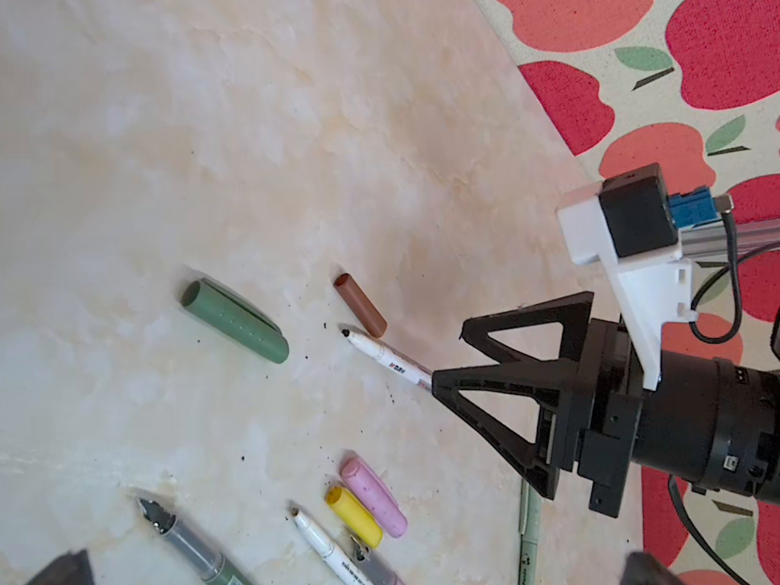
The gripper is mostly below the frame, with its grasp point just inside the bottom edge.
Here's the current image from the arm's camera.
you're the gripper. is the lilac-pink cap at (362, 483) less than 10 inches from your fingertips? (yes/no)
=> yes
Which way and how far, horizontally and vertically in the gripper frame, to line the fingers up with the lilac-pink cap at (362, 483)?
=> 0.3 inches right, 5.5 inches down
